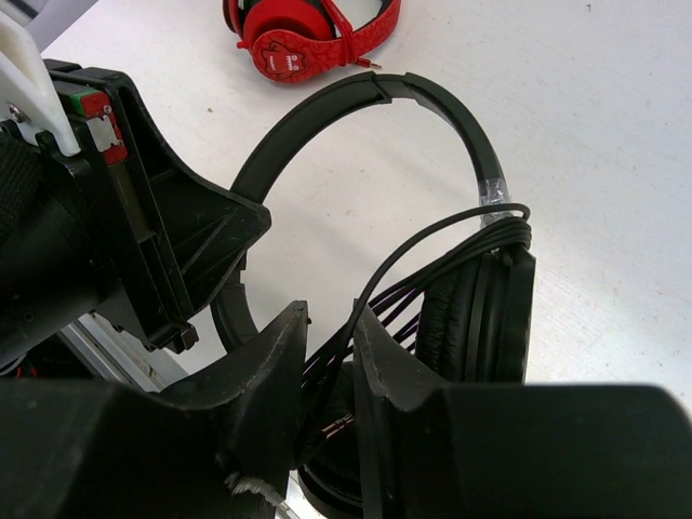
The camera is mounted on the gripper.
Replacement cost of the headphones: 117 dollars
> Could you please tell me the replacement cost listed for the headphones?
117 dollars
> distance camera the black headphones at pixel <324, 108>
Report lengths in meters. Answer in JSON.
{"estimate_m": 0.202}
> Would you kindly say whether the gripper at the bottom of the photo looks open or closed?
The gripper looks nearly closed, with only a narrow gap between its fingers.
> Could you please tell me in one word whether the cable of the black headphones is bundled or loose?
Bundled
> What's the additional depth of the earcup at pixel <491, 314> compared with pixel <284, 468>? Report lengths in meters. Answer in JSON.
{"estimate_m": 0.021}
> Tell me the distance between the camera and pixel <652, 250>. Report lengths in meters. Answer in JSON.
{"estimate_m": 0.350}
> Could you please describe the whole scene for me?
A pair of black headphones with a bundled cable lies on a white surface, with black gripper fingers in front of it at the bottom of the photo. A red pair of headphones is partly visible at the top, and another black mechanical device reaches in from the left.
